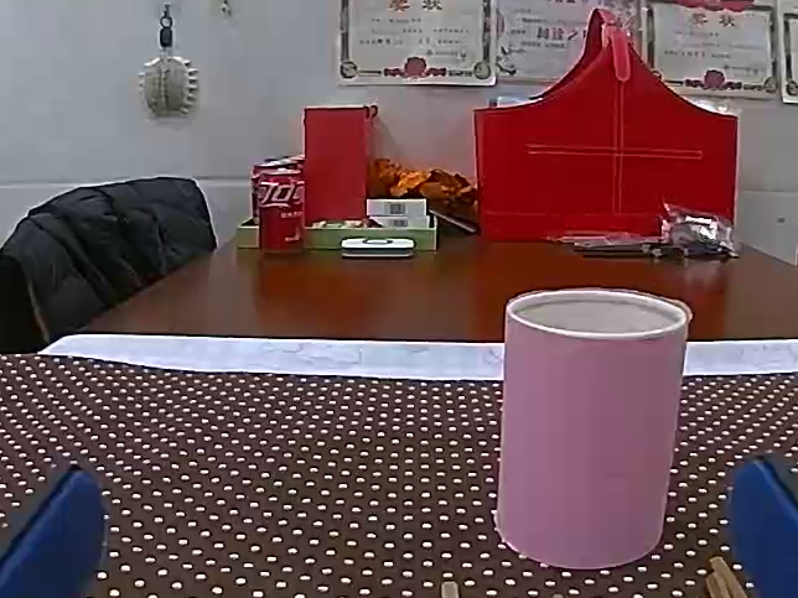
If a marble started at the pink cup and rolled straight toward the right edge of the photo, would it cross the photo's centre line?
(1) yes (2) no
Answer: (2) no
After spinning the image a half circle, would the pink cup lie left or right of centre?
(1) left (2) right
Answer: (1) left
